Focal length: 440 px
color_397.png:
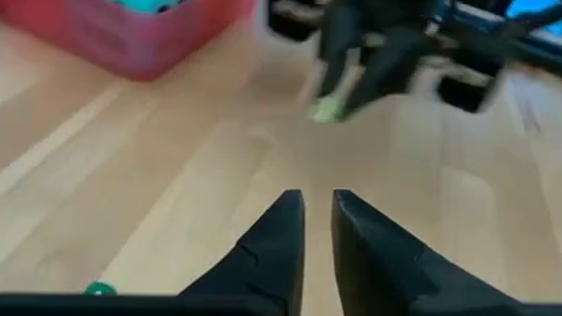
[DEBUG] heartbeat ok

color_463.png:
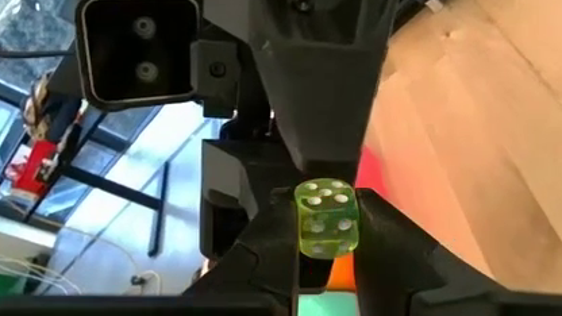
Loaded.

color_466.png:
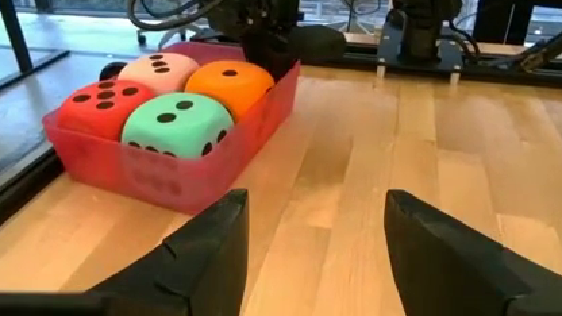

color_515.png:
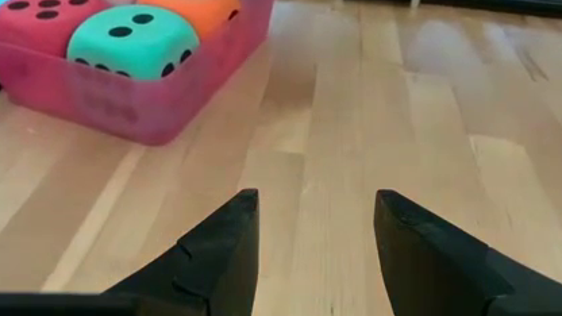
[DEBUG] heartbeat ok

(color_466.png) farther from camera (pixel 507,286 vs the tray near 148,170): the tray near 148,170
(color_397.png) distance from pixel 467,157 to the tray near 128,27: 31.7 cm
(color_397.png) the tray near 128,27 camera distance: 33.3 cm
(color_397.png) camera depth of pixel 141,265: 25.6 cm
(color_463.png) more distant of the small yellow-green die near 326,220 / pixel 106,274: pixel 106,274
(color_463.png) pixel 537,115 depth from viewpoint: 30.7 cm
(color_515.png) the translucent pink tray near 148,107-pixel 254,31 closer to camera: the translucent pink tray near 148,107
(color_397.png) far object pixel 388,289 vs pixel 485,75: pixel 485,75
